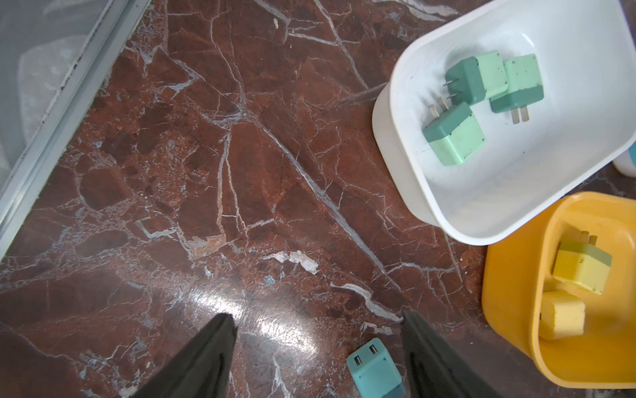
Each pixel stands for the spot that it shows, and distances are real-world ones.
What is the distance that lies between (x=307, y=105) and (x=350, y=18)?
9.4 cm

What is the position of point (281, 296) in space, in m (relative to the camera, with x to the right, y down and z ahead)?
(-0.035, 0.090, 0.216)

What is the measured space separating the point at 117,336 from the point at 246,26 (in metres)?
0.283

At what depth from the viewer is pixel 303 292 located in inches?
8.65

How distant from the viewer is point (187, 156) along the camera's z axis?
0.200m

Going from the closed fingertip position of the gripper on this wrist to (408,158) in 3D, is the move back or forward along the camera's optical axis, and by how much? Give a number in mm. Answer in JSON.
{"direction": "forward", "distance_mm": 71}

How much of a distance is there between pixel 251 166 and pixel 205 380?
16.0cm

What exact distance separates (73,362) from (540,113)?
0.524m

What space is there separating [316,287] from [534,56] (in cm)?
31.3

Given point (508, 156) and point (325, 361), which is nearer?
point (325, 361)

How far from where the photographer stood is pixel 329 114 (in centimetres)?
22.2

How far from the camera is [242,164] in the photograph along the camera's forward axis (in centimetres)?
20.8

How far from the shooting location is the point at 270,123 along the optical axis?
212mm

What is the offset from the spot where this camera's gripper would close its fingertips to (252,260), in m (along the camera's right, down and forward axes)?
(-0.061, 0.005, 0.116)

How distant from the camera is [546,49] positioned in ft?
0.811

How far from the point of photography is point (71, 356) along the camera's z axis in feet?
0.614

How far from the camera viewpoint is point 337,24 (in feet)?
0.727

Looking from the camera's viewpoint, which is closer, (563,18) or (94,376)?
(94,376)

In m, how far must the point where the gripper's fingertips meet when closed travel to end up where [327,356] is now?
0.164

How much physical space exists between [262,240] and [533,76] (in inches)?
12.38

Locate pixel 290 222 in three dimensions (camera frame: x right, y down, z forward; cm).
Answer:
(-2.6, 2.3, 21.7)

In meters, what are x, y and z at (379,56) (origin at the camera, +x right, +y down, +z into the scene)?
(0.065, -0.136, 0.229)

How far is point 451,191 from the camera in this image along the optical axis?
243mm

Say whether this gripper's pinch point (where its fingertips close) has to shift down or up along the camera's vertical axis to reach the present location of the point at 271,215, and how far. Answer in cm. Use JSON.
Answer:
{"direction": "up", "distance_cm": 3.4}

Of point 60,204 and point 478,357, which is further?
point 478,357
